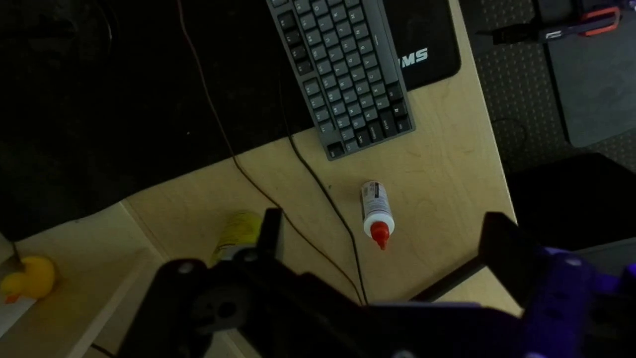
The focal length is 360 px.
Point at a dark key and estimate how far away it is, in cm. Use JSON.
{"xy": [336, 149], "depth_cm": 50.7}
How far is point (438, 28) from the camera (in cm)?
46.7
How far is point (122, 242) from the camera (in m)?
0.635
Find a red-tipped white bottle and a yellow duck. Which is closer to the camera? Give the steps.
Red-tipped white bottle: pixel (375, 202), depth: about 50.6 cm
Yellow duck: pixel (37, 276), depth: about 63.1 cm
Compare the depths: 50.6 < 63.1
Answer: red-tipped white bottle
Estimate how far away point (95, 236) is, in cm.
63.1
